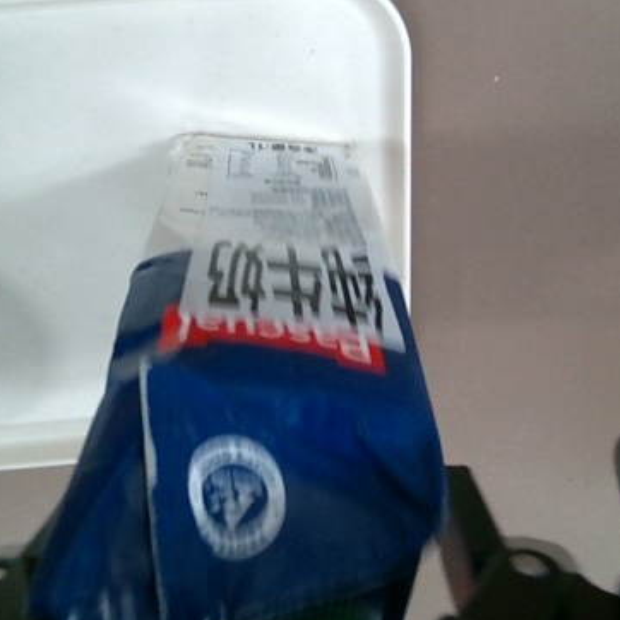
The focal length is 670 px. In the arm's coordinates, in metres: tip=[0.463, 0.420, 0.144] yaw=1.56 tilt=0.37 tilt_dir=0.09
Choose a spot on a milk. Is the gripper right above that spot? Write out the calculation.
Milk: pixel (268, 417)
Where the gripper would land: (279, 228)
Gap right in the picture ≈ 0.000 m
Gap up in the picture ≈ 0.053 m, after correcting for the viewing angle (in raw pixels, the point is below the landing spot)
Picture right, in the arm's axes = (cos(yaw), sin(yaw)) = (cos(1.56), sin(1.56)) = (0.011, 1.000)
Picture up, in the arm's axes = (-sin(yaw), cos(yaw)) = (-1.000, 0.011)
Move = gap right × picture right + gap up × picture up = 0.000 × (0.011, 1.000) + 0.053 × (-1.000, 0.011) = (-0.053, 0.001) m
Goal = tip + move = (0.463, 0.420) + (-0.053, 0.001) = (0.410, 0.421) m
Distance to move = √((-0.053)² + 0.001²) = 0.053 m
Lined up (within 0.02 m)? 0.053 ≥ 0.02, so no
